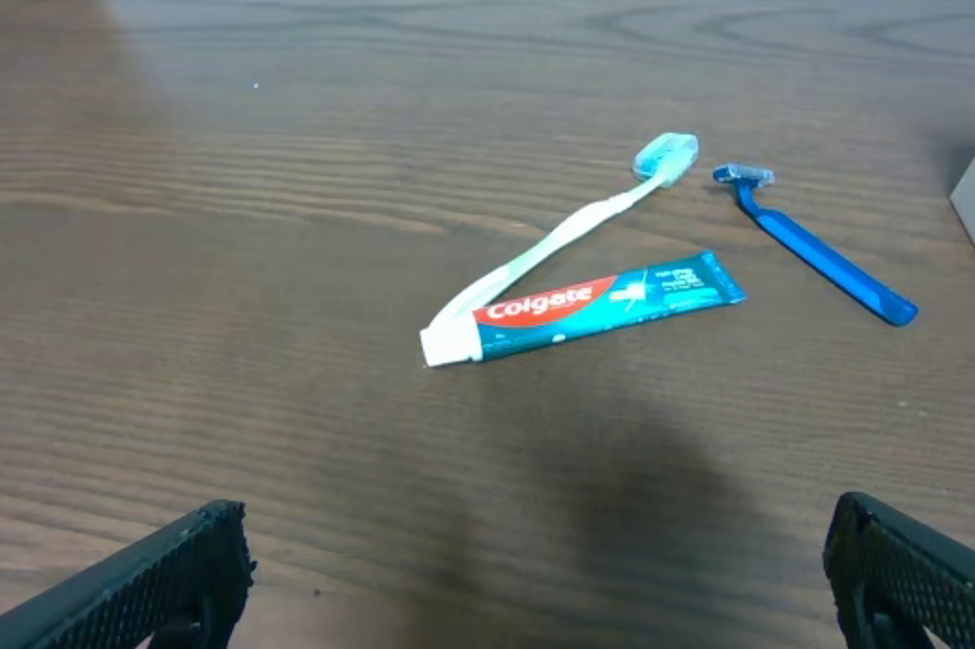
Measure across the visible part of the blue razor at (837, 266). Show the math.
True span: about 11.3 cm
Edges: (727, 164), (900, 324)
Span in pixels = sqrt((900 - 727)^2 + (324 - 164)^2) = 236 px
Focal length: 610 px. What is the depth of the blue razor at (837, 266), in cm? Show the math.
Depth = focal length * true span / span in pixels = 610 * 11.3 / 236 = 29.2 cm
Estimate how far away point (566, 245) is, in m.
0.311
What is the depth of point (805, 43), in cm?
44.3
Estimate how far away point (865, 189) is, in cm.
33.3
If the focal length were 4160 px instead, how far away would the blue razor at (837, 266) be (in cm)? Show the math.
Depth = focal length * true span / span in pixels = 4160 * 11.3 / 236 = 199.2 cm
